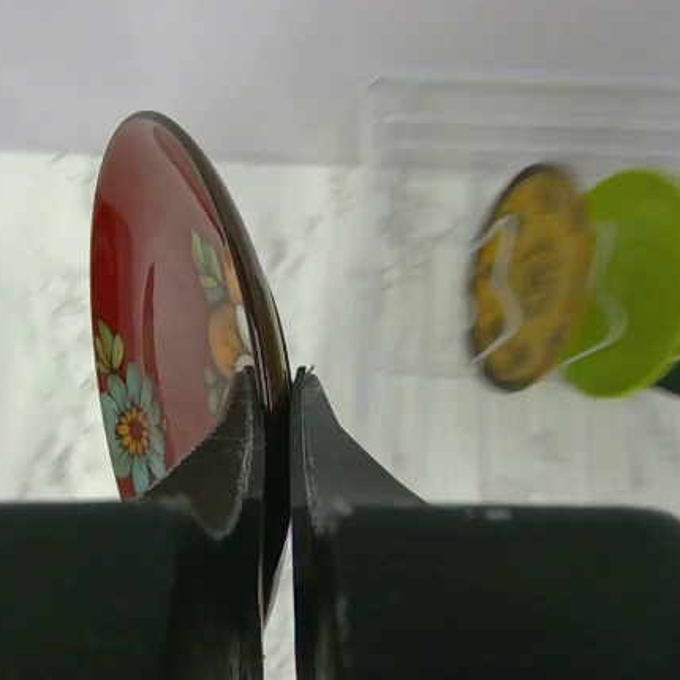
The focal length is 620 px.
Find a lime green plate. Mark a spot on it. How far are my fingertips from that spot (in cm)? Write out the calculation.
Where the fingertips would meet: pixel (281, 388), depth ≈ 14.9 cm
Lime green plate: pixel (657, 277), depth ≈ 36.2 cm
Ahead = object depth - fingertip depth = 36.2 - 14.9 = 21.3 cm
Right of the fingertips ≈ 21.9 cm
Down from the fingertips ≈ -3.5 cm
Total distance = √(ahead² + right² + down²) = √(21.3² + 21.9² + (-3.5)²) = 30.7 cm
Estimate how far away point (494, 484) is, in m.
0.431
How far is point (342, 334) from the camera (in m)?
0.478
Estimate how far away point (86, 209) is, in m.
0.530
